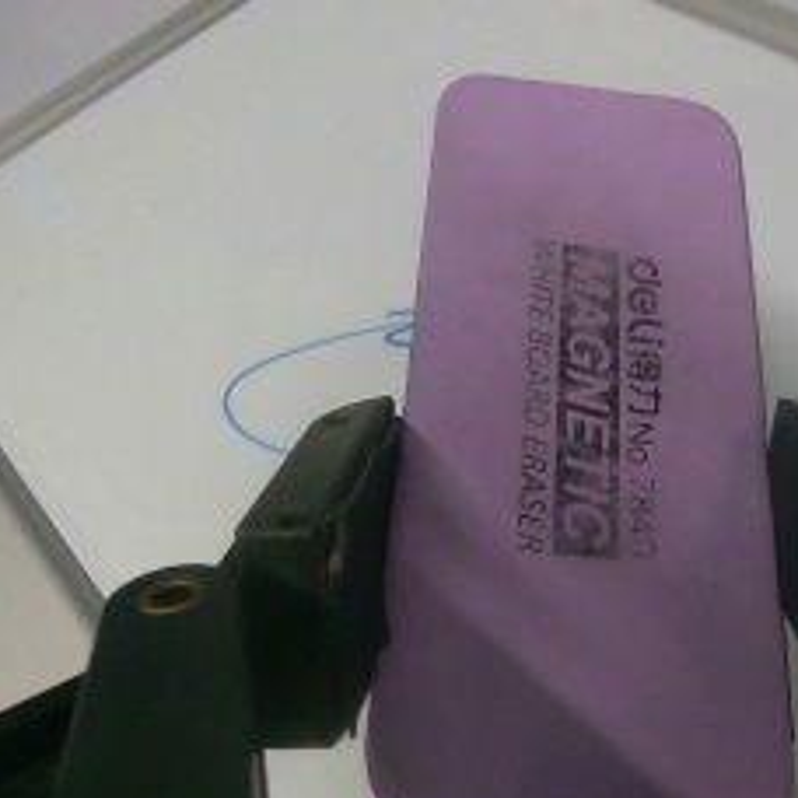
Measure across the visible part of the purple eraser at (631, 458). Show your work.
Actual size: about 4.4 cm
Edges: (404, 458), (764, 458)
Apparent size = 764 - 404 = 360 px
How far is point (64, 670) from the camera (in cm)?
16.3
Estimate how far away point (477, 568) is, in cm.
8.7
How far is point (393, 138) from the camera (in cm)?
23.1
